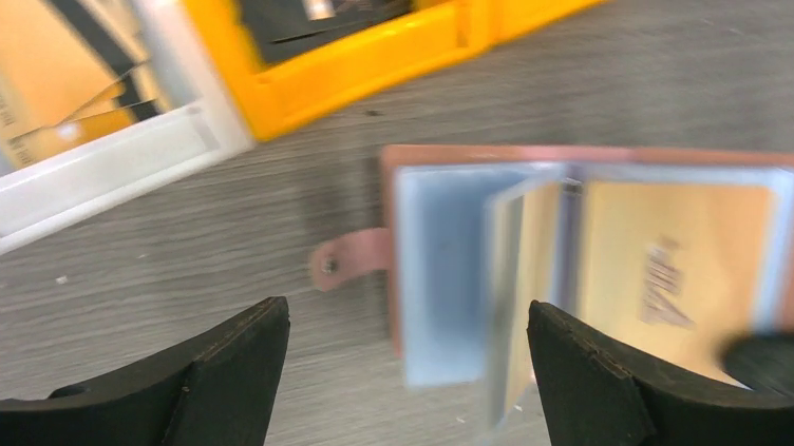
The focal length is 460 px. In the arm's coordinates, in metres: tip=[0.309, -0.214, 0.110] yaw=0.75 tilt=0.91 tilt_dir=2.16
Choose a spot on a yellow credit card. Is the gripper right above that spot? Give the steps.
Yellow credit card: pixel (674, 237)
Going straight down, the gripper lands at: (371, 293)
Error right in the image ≈ 0.088 m
Error up in the image ≈ 0.024 m
Image right, in the arm's axes = (cos(yaw), sin(yaw)) = (cos(0.75), sin(0.75)) = (0.732, 0.682)
Image up, in the arm's axes = (-sin(yaw), cos(yaw)) = (-0.682, 0.732)
Move = error right * image right + error up * image up = 0.088 * (0.732, 0.682) + 0.024 * (-0.682, 0.732) = (0.048, 0.078) m
New position = tip + move = (0.309, -0.214) + (0.048, 0.078) = (0.357, -0.136) m
Distance to move = sqrt(0.048^2 + 0.078^2) = 0.092 m
Lined up (within 0.02 m)? 0.092 >= 0.02, so no
